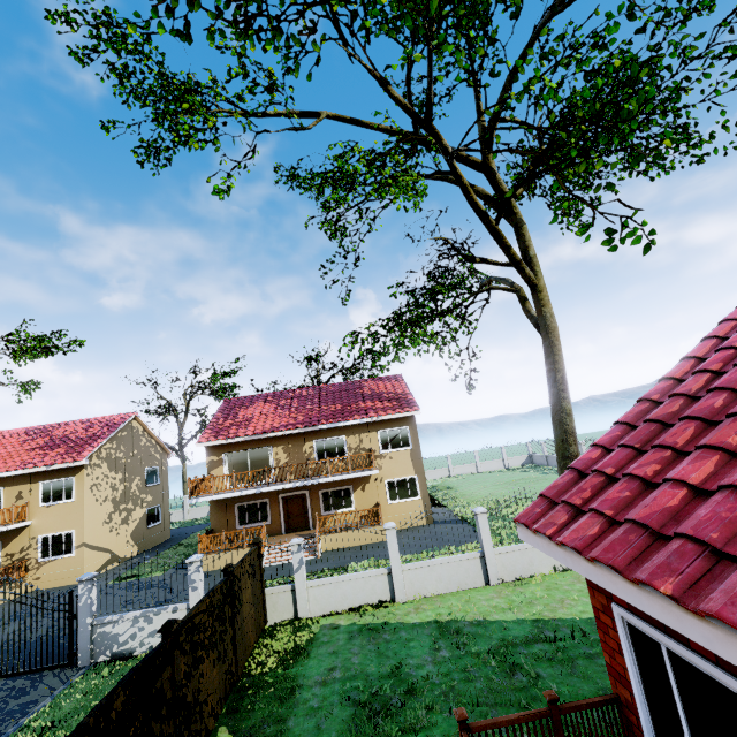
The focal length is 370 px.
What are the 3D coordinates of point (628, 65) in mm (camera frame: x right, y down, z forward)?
(8533, -9971, 12109)

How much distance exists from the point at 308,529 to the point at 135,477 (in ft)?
47.5

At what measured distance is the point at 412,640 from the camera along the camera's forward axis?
30.8 feet

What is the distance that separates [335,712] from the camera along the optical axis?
23.9ft

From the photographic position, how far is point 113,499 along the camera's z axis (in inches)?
953

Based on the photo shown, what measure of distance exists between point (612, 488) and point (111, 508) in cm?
2877

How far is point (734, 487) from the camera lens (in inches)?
113

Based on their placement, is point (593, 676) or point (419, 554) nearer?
point (593, 676)

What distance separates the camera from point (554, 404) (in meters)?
18.8

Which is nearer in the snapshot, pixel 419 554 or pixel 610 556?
pixel 610 556

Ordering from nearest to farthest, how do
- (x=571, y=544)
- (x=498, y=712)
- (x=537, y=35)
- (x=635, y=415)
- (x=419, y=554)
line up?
1. (x=571, y=544)
2. (x=635, y=415)
3. (x=498, y=712)
4. (x=419, y=554)
5. (x=537, y=35)

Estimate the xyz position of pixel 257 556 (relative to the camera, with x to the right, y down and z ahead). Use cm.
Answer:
(-354, 600, 1173)

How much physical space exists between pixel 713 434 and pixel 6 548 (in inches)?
1226

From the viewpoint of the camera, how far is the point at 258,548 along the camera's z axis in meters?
11.9

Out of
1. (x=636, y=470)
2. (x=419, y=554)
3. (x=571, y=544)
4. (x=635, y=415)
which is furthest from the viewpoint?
(x=419, y=554)

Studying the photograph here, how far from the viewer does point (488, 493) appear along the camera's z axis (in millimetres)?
27516

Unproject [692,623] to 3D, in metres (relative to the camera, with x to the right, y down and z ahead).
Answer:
(2.15, 1.70, 2.45)

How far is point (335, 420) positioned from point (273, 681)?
14.6 m

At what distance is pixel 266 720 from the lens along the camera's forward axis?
727cm

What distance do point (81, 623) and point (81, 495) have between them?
12994mm

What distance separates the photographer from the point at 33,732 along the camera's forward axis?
8.13 metres

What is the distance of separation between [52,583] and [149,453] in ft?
32.7

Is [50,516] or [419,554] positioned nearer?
[419,554]
